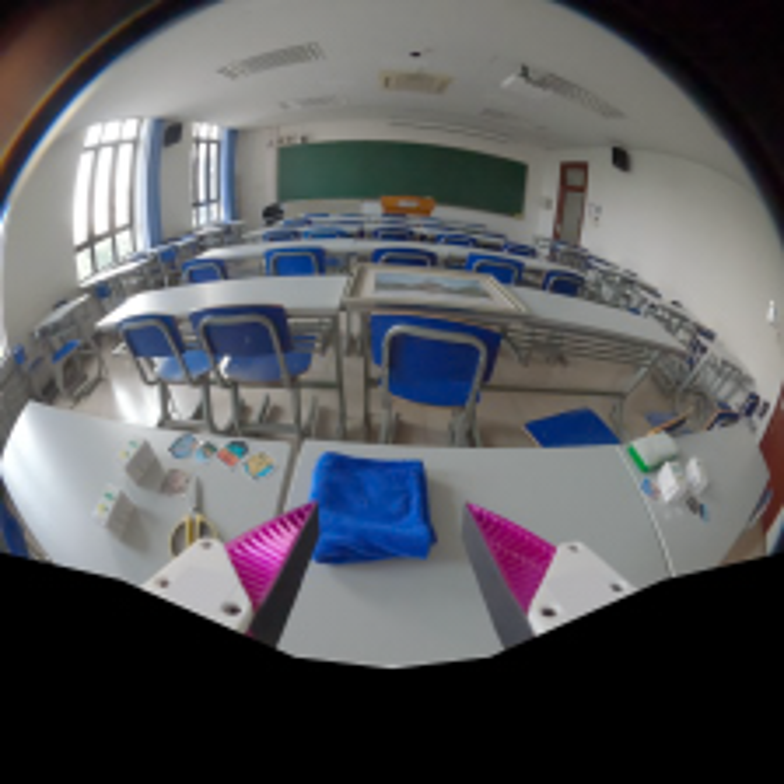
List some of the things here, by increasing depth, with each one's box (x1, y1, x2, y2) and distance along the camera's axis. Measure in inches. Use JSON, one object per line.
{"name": "yellow scissors", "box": [172, 476, 220, 556], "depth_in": 12.5}
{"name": "blue folded towel", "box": [312, 452, 438, 564], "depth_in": 13.8}
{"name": "colorful card", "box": [242, 452, 273, 480], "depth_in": 17.0}
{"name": "colorful card", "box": [168, 434, 200, 458], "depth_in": 17.4}
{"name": "blue chair", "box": [371, 315, 500, 448], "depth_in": 36.3}
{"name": "blue chair", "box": [119, 315, 217, 430], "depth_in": 36.5}
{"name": "blue chair", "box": [189, 304, 315, 438], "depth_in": 38.3}
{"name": "blue chair", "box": [525, 410, 623, 448], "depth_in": 40.5}
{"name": "blue chair", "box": [182, 259, 228, 284], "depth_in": 61.6}
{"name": "blue chair", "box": [371, 248, 438, 266], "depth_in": 64.9}
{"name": "blue chair", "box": [262, 245, 326, 276], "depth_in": 67.7}
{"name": "blue chair", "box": [542, 270, 584, 298], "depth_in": 69.5}
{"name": "blue chair", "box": [466, 252, 525, 287], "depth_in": 69.6}
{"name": "blue chair", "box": [434, 231, 476, 248], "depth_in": 94.1}
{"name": "brown door", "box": [553, 161, 588, 245], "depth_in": 198.8}
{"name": "green chalkboard", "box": [280, 140, 528, 217], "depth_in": 199.3}

